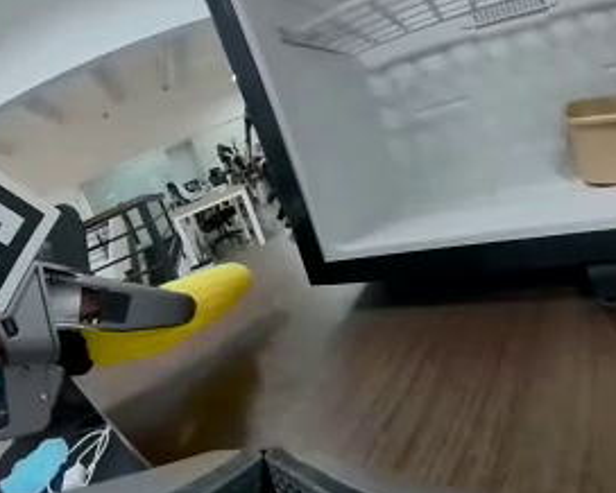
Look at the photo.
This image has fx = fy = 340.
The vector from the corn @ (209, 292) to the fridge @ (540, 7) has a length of 44.1 centimeters.
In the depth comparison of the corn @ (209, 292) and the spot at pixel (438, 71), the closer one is the corn @ (209, 292).
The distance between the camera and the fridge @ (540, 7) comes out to 29.4 centimeters.
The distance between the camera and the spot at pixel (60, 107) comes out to 317.7 centimeters.
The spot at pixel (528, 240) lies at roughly 20.4 centimeters from the camera.
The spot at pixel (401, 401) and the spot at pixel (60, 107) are 445.8 centimeters apart.
